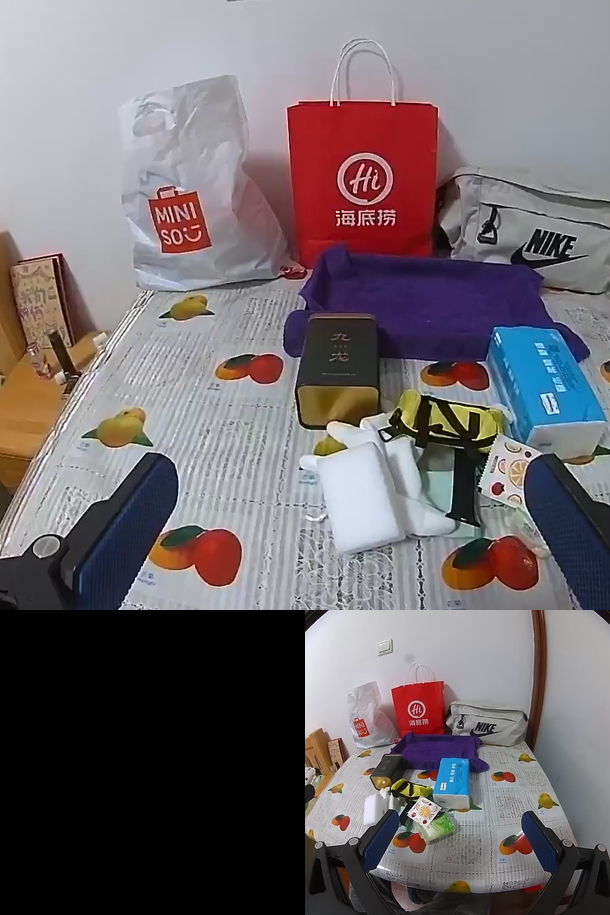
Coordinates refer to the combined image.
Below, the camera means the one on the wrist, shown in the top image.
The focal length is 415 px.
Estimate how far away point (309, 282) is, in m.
0.583
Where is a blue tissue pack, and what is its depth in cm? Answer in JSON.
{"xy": [544, 382], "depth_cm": 38.2}
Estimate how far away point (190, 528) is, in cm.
31.5
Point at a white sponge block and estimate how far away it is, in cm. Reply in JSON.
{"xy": [356, 494], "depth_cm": 29.9}
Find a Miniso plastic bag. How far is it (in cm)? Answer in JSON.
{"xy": [190, 193], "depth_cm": 51.4}
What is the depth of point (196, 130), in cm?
47.3
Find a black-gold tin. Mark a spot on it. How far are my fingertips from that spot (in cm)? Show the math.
Where the fingertips would meet: pixel (351, 446), depth ≈ 13.1 cm
Black-gold tin: pixel (339, 373), depth ≈ 39.1 cm
Ahead = object depth − fingertip depth = 39.1 − 13.1 = 26.0 cm
Right of the fingertips ≈ -1.2 cm
Down from the fingertips ≈ -0.2 cm
Straight-line distance = √(ahead² + right² + down²) = √(26.0² + (-1.2)² + (-0.2)²) = 26.0 cm
